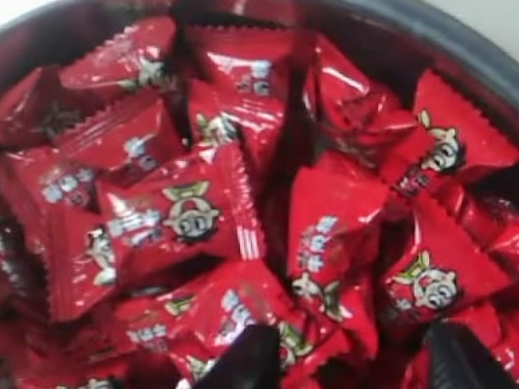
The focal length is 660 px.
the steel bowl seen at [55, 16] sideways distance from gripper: left 7.3 cm
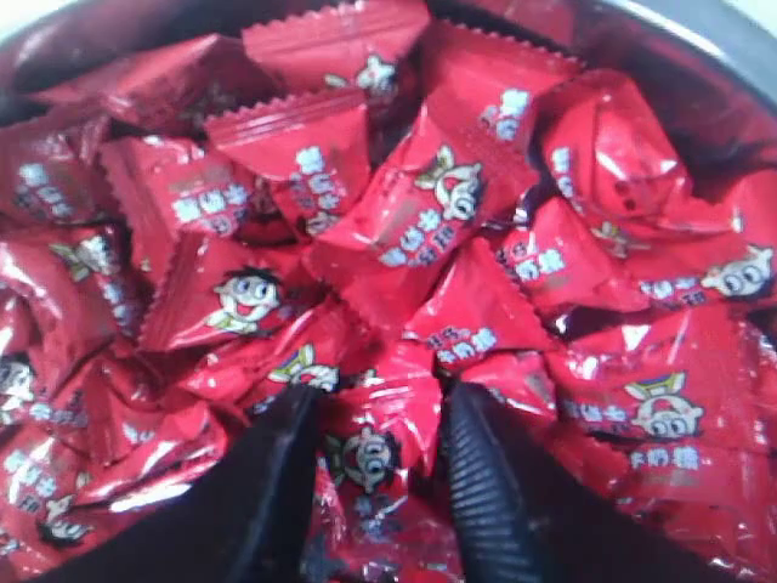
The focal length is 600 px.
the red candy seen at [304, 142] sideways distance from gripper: left 1.4 cm
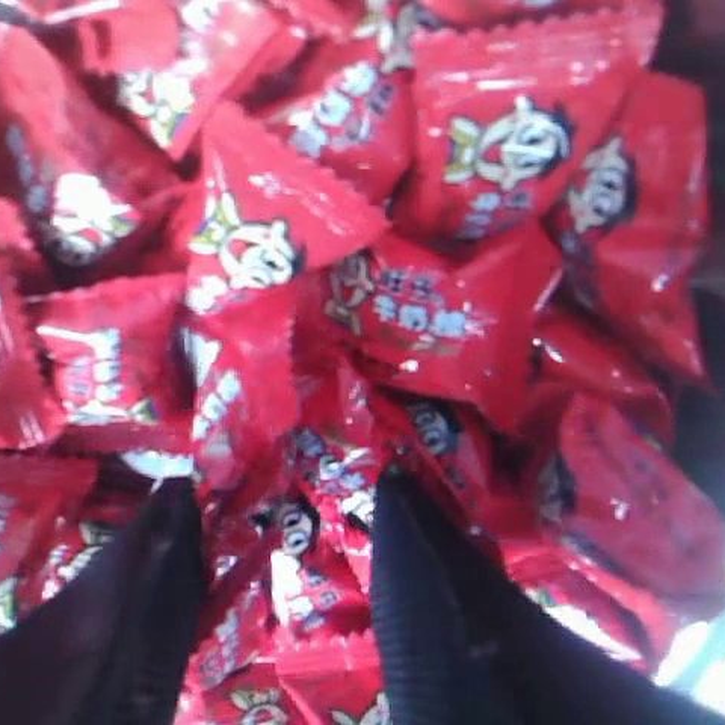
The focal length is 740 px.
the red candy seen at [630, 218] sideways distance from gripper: right 4.4 cm
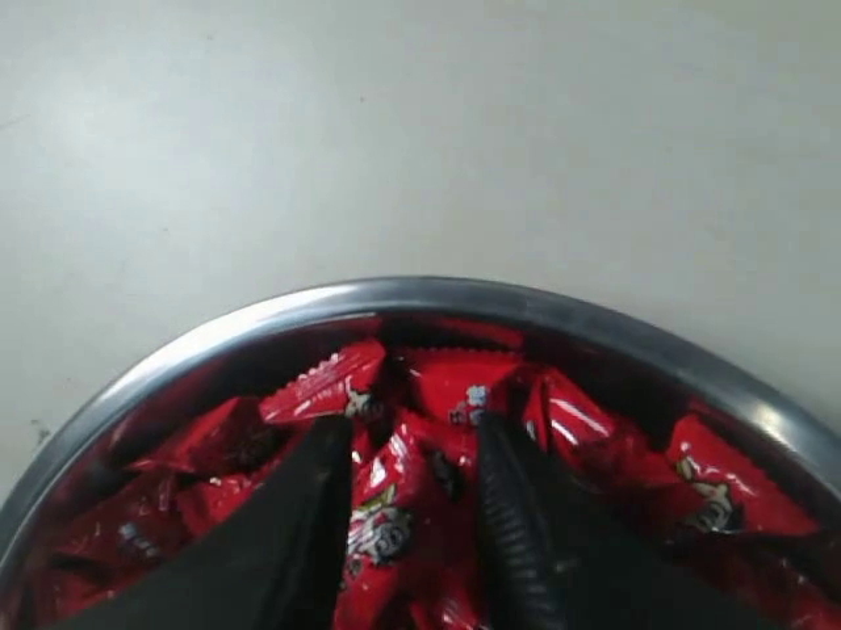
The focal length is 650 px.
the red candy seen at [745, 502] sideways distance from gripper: right 6.4 cm
